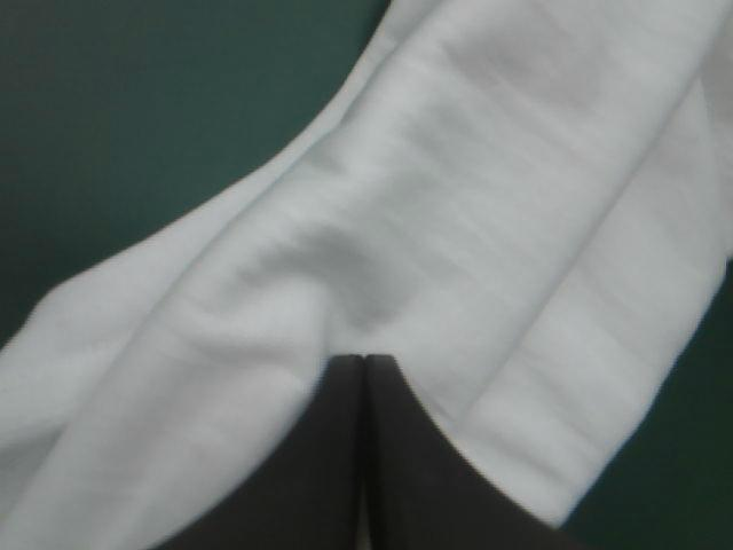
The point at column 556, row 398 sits fourteen centimetres from the camera.
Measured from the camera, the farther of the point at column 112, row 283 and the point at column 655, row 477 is the point at column 655, row 477.
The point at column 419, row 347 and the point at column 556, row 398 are four centimetres apart.
